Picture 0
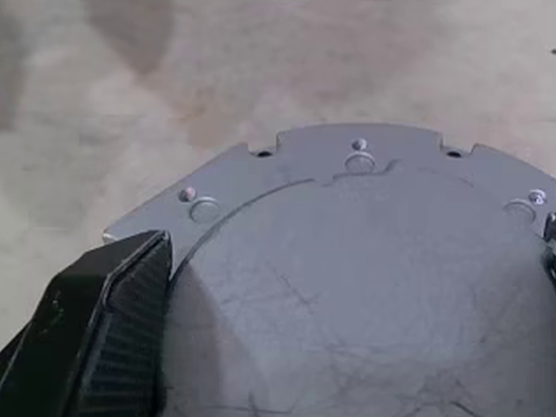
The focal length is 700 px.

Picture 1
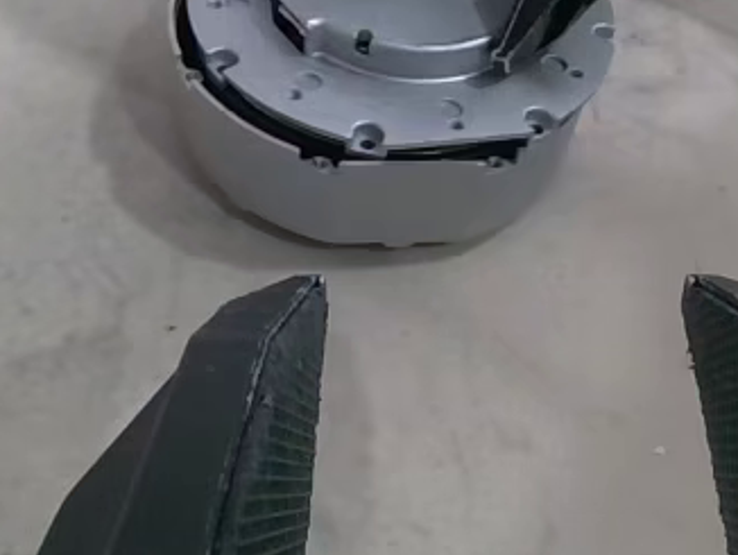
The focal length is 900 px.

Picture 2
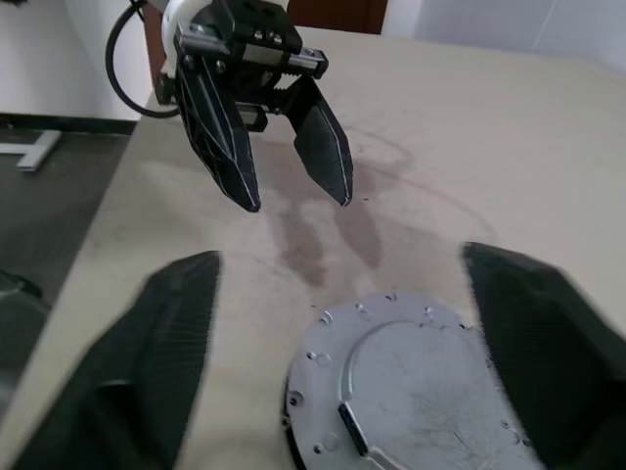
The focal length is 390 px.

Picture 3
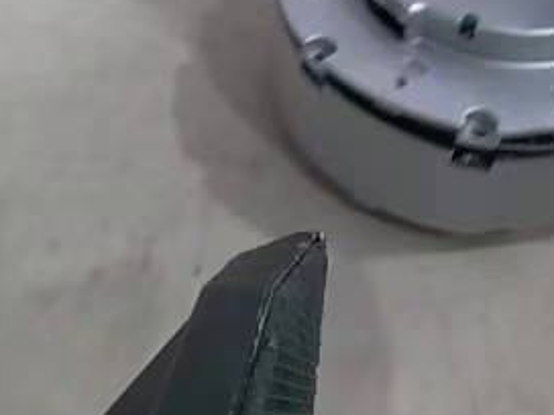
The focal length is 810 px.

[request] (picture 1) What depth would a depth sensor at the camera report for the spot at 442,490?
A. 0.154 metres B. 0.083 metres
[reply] A.
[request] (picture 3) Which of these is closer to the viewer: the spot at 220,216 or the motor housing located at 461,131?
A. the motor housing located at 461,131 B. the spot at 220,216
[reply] A.
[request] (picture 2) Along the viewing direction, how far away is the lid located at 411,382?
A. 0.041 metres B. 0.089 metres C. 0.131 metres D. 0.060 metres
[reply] C.
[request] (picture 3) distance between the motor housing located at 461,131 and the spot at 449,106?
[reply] 0.006 metres.
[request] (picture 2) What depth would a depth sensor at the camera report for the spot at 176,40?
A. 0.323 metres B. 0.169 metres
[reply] B.
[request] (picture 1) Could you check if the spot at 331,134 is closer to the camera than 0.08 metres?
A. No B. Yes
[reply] A.
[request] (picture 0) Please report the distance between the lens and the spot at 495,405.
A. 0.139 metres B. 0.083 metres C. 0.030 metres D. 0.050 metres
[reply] B.
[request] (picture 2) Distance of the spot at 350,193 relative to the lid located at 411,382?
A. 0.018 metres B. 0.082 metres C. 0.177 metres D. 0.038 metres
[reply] B.
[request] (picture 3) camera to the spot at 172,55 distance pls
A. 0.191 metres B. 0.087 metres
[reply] A.
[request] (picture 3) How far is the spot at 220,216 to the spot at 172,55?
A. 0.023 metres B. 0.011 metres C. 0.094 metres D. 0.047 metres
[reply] D.
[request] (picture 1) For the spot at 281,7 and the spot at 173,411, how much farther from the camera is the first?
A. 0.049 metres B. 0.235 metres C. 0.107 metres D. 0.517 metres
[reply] C.
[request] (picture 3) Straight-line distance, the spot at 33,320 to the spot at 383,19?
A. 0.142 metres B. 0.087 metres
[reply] B.
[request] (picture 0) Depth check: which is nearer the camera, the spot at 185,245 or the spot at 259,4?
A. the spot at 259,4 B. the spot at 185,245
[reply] B.
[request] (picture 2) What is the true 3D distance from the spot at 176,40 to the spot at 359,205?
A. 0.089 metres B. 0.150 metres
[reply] B.
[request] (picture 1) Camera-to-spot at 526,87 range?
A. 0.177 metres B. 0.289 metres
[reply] A.
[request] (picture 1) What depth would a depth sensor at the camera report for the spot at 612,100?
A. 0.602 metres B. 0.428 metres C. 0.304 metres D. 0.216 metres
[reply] D.
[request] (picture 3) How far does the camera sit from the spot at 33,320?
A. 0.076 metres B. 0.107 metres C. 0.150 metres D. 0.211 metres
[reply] C.
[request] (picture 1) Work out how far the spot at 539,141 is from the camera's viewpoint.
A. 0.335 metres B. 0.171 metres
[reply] B.
